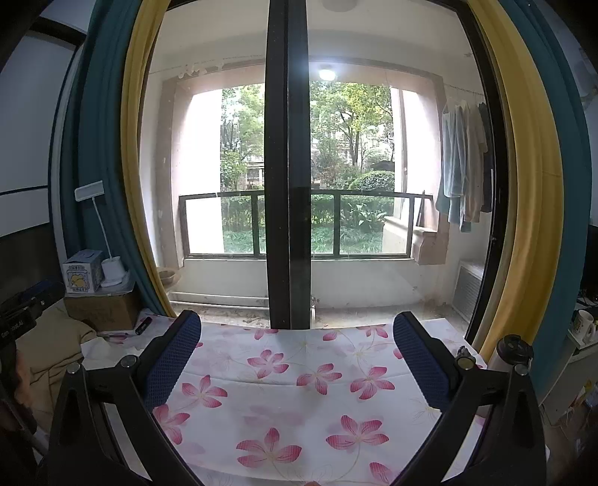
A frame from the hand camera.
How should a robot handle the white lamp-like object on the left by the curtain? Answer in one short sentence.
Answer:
Grip it gently by its base and keep it upright so its thin stem isn't bent.
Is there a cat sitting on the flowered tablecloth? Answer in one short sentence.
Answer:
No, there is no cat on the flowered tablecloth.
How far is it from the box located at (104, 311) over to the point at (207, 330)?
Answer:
13.7 inches
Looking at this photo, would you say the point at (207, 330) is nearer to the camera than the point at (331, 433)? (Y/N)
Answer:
N
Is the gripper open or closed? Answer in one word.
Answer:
Open
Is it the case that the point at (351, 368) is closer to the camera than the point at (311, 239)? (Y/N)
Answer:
Y
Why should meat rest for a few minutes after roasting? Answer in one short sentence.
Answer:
Resting helps the meat keep its juices when it is cut.
